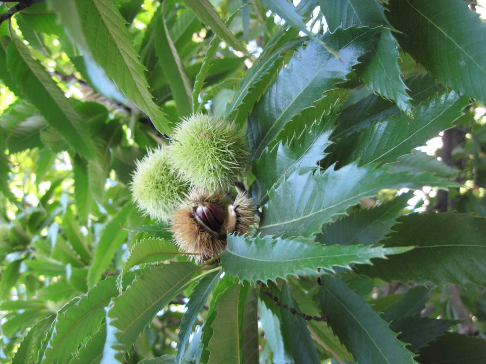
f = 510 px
which farther the brown twig located at (291, 308) vs the surface at (146, 298) = the brown twig located at (291, 308)
the cluster of burs located at (196, 185) observed depth = 44.4 cm
the spiny green husk located at (208, 152) distance from lens = 42.8 cm
closer one (the surface at (293, 162), the surface at (177, 194)) = the surface at (293, 162)
the surface at (359, 5) range from camera = 38.6 cm
range the surface at (146, 298) to the brown twig located at (291, 308) = 13.0 cm
Euclidean the surface at (177, 194)–the spiny green husk located at (208, 152) = 6.2 cm
